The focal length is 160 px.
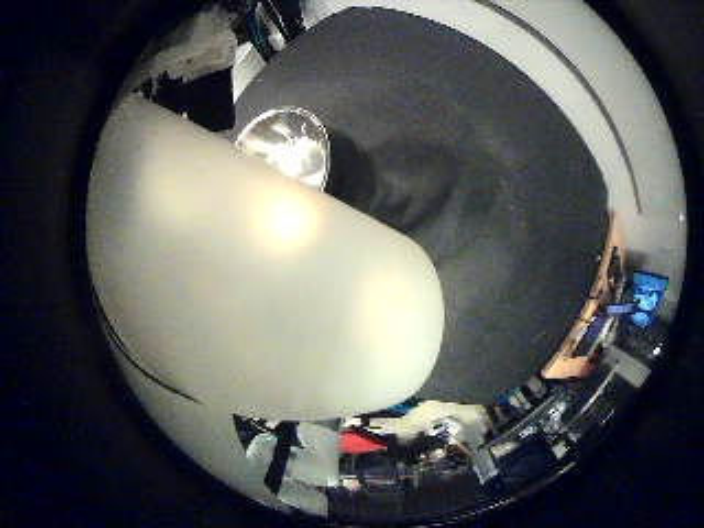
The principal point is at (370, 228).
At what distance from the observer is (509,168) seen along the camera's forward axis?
0.26m

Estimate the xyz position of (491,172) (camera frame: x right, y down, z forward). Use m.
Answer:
(0.189, -0.092, 0.262)

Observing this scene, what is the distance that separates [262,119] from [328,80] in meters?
0.18

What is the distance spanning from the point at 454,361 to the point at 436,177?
35.8 centimetres

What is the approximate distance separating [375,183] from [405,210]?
0.215 ft

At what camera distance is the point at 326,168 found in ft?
0.60

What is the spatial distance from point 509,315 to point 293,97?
2.088 ft

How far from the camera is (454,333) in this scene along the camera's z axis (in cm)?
25.7

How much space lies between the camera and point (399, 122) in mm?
264

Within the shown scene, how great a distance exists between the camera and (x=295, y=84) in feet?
0.87

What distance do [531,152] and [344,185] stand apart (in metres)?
0.39

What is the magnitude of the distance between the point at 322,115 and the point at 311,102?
0.05 meters

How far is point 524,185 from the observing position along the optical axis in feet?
0.86

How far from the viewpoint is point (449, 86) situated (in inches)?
10.43

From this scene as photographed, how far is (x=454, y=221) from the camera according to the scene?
0.859 ft

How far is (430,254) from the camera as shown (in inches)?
10.27

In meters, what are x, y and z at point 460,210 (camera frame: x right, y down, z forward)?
(0.123, -0.022, 0.262)

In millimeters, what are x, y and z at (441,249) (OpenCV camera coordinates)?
(88, 43, 261)
